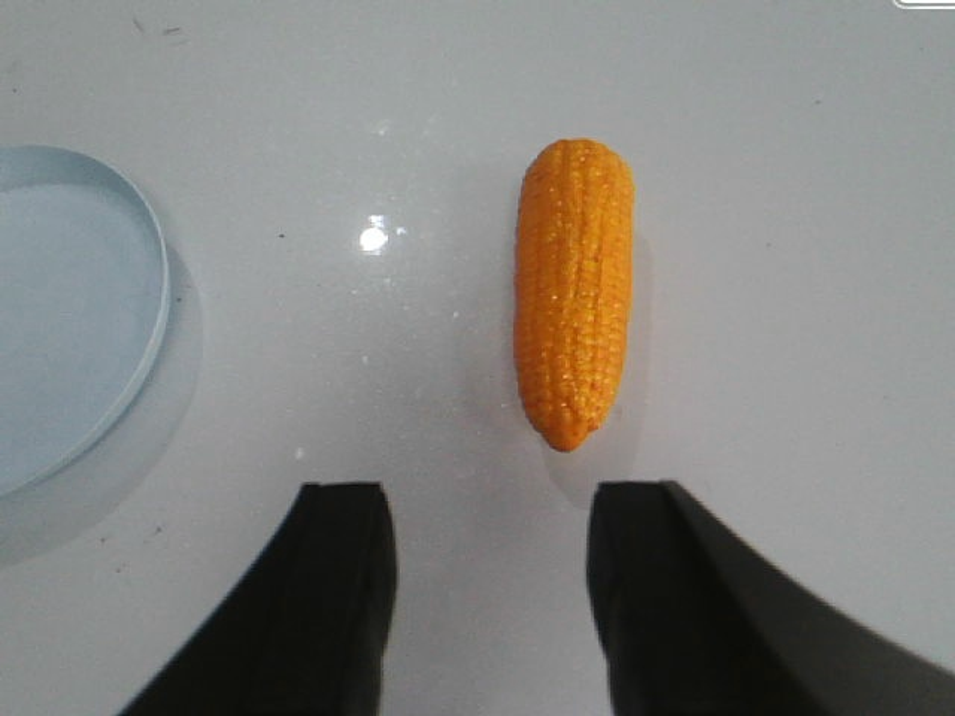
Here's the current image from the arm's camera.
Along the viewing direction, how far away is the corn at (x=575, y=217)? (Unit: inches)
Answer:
11.8 inches.
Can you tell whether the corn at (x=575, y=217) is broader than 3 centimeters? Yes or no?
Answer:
Yes.
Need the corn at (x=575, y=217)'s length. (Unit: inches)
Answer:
5.2 inches.
